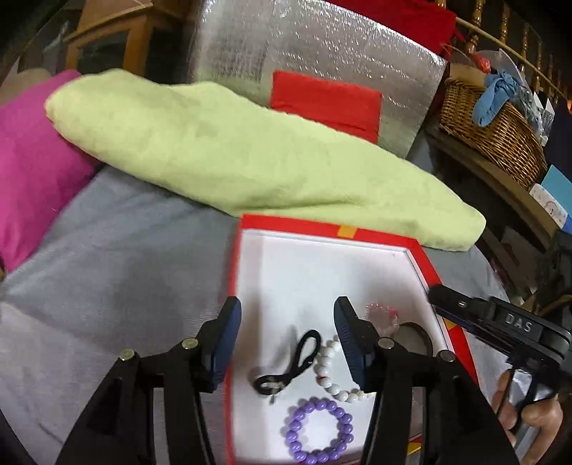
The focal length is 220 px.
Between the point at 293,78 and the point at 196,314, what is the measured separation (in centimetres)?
78.6

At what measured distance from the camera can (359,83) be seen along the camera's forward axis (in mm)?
632

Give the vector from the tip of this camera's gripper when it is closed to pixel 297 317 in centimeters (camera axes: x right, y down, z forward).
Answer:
(1.2, 3.3, 7.0)

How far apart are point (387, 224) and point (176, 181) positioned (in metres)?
0.309

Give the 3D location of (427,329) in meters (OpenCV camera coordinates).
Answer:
(0.178, 0.105, 0.219)

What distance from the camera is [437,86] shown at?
1.776ft

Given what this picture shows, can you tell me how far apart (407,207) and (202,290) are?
1.108 ft

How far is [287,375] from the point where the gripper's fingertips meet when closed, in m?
0.069

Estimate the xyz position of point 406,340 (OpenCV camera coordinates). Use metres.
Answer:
(0.133, 0.104, 0.199)

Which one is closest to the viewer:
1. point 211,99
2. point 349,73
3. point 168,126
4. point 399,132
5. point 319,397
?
point 319,397

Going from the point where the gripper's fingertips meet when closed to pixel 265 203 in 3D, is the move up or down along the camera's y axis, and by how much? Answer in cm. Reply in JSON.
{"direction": "up", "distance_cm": 9.0}

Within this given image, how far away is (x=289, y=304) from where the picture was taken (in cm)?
20.9

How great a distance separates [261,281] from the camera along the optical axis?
8.72 inches

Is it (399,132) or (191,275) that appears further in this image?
(399,132)

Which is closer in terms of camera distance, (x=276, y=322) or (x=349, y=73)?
(x=276, y=322)

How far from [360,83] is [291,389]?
921mm

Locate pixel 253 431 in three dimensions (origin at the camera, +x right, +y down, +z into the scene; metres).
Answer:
(-0.024, 0.136, 0.117)

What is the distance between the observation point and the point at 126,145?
0.201 m

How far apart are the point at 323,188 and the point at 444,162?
937 millimetres

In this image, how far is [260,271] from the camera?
0.759 ft

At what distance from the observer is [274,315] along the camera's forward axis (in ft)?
0.645

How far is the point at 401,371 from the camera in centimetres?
5.6

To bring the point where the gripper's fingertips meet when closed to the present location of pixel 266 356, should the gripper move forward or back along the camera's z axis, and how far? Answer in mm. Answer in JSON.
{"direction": "forward", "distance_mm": 35}

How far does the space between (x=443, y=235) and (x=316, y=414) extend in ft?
1.238

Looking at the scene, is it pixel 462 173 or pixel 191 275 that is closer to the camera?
pixel 191 275

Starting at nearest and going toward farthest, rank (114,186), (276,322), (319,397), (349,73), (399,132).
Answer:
(319,397) < (276,322) < (114,186) < (349,73) < (399,132)

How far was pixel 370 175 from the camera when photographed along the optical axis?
13.06 inches
